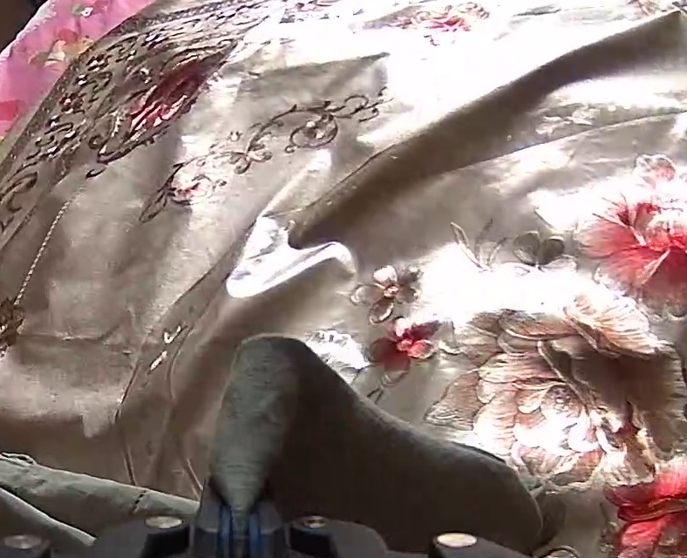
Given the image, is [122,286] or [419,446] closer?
[419,446]

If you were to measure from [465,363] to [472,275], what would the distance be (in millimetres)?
56

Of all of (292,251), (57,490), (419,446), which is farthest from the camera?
(292,251)

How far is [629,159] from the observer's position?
1.155 ft

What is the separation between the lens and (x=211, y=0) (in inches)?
29.44

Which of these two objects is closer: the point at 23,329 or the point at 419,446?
the point at 419,446

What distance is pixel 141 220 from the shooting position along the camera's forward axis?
0.460 metres

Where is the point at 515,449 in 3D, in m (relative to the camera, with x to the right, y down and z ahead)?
(0.075, 0.070, 0.264)

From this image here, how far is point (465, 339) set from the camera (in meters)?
0.313

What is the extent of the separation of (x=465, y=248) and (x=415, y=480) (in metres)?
0.208

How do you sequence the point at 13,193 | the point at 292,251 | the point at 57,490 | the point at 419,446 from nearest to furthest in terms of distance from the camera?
1. the point at 419,446
2. the point at 57,490
3. the point at 292,251
4. the point at 13,193

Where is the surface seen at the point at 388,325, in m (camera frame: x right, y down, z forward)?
(0.023, 0.024, 0.336)

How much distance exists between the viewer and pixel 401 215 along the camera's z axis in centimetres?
39.0

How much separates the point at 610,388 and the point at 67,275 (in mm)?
369

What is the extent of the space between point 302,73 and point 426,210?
0.214m

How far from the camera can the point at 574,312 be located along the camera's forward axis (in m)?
0.301

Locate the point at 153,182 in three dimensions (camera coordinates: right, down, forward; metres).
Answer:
(-0.147, -0.077, 0.490)

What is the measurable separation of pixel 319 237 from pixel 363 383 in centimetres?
11.5

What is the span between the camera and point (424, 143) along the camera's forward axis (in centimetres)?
41.4

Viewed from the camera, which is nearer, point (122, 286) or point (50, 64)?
point (122, 286)

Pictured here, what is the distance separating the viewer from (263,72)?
55.0 cm

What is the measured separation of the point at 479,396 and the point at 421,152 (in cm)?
18.1

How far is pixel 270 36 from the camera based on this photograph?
0.598m
